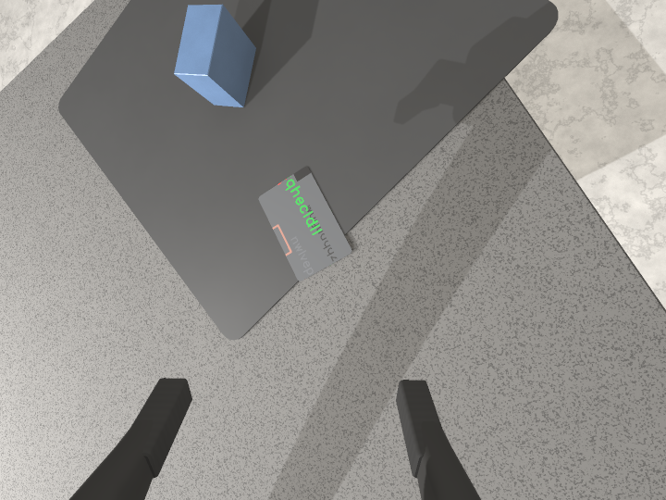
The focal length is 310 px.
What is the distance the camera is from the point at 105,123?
1.094 ft

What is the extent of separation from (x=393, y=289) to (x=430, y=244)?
0.148ft

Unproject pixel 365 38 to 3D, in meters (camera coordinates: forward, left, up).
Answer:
(0.256, -0.028, 0.177)

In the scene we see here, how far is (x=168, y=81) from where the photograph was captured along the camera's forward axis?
31.2 cm

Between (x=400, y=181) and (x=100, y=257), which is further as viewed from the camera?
(x=100, y=257)

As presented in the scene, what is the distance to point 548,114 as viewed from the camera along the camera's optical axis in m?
0.830

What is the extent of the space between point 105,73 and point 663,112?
1163 millimetres

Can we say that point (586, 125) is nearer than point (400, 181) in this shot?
No

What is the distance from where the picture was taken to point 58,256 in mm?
348

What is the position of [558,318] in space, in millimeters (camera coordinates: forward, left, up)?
(212, -156, -47)

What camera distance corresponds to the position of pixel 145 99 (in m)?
0.320

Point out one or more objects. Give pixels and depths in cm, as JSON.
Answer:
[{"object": "block", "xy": [215, 56], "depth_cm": 24.0}, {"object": "card", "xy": [304, 224], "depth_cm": 26.3}]

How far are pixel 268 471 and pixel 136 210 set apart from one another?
280 mm

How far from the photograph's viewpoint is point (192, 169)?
0.981 ft

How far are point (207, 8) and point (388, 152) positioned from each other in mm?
180

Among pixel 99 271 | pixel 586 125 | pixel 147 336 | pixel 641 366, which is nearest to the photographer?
pixel 641 366

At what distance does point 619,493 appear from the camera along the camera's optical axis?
19.8 cm

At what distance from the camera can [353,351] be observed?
25.0 centimetres
